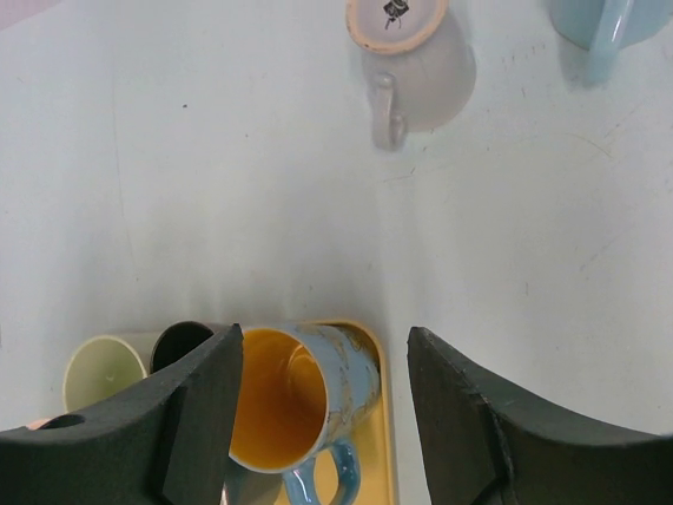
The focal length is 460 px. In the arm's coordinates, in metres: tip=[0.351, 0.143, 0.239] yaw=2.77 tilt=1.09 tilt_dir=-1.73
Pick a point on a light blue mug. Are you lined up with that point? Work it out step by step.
Light blue mug: pixel (606, 20)
Spot straight below the gripper: (438, 351)
Offset right in the image ≈ 0.120 m
Offset up in the image ≈ 0.193 m
Image right, in the arm's axes = (cos(yaw), sin(yaw)) = (cos(2.77), sin(2.77)) = (-0.932, 0.363)
Image up, in the arm's axes = (-sin(yaw), cos(yaw)) = (-0.363, -0.932)
Move = offset right × image right + offset up × image up = 0.120 × (-0.932, 0.363) + 0.193 × (-0.363, -0.932) = (-0.182, -0.136) m
Goal = tip + move = (0.351, 0.143) + (-0.182, -0.136) = (0.169, 0.007) m
Distance to move = √((-0.182)² + (-0.136)²) = 0.227 m
Lined up (within 0.02 m)? 0.227 ≥ 0.02, so no
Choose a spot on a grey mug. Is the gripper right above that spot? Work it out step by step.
Grey mug: pixel (416, 65)
Spot straight below the gripper: (438, 351)
Offset right in the image ≈ 0.009 m (measured parallel to the ground, though from here the point appears left of the landing spot)
Offset up in the image ≈ 0.185 m
Image right, in the arm's axes = (cos(yaw), sin(yaw)) = (cos(2.77), sin(2.77)) = (-0.932, 0.363)
Image up, in the arm's axes = (-sin(yaw), cos(yaw)) = (-0.363, -0.932)
Move = offset right × image right + offset up × image up = 0.009 × (-0.932, 0.363) + 0.185 × (-0.363, -0.932) = (-0.076, -0.169) m
Goal = tip + move = (0.351, 0.143) + (-0.076, -0.169) = (0.275, -0.026) m
Distance to move = √((-0.076)² + (-0.169)²) = 0.185 m
Lined up (within 0.02 m)? 0.185 ≥ 0.02, so no
